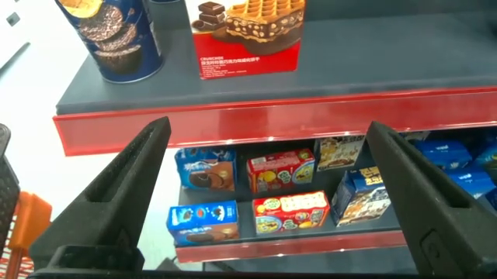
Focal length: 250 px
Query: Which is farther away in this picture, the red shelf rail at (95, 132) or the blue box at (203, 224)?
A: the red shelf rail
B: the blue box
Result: B: the blue box
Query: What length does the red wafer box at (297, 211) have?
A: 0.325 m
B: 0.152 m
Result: B: 0.152 m
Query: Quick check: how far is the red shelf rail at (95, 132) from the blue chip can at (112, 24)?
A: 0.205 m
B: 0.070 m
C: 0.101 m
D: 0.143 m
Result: C: 0.101 m
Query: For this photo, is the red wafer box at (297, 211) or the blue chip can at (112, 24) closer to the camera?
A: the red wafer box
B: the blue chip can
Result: B: the blue chip can
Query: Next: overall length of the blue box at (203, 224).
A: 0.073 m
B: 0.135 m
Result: B: 0.135 m
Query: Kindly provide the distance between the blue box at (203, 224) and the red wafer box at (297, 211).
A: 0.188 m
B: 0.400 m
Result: A: 0.188 m
